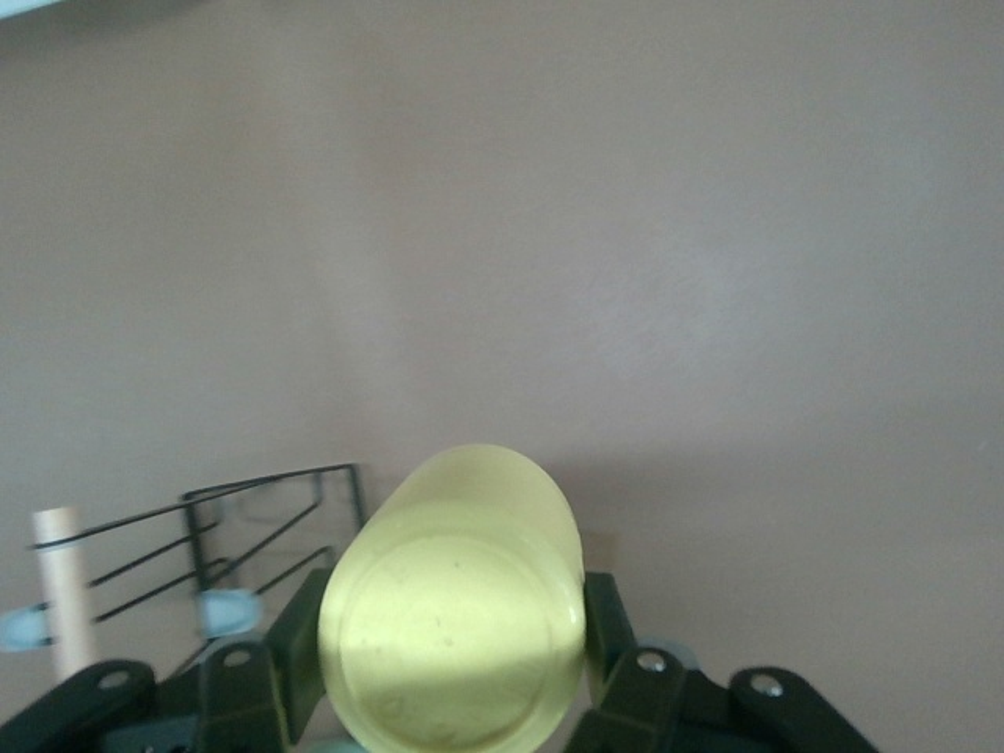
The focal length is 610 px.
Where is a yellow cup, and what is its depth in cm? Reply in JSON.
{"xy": [451, 631], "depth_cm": 11.7}
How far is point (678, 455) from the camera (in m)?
0.381
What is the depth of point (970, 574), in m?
0.352
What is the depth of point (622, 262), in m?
0.387
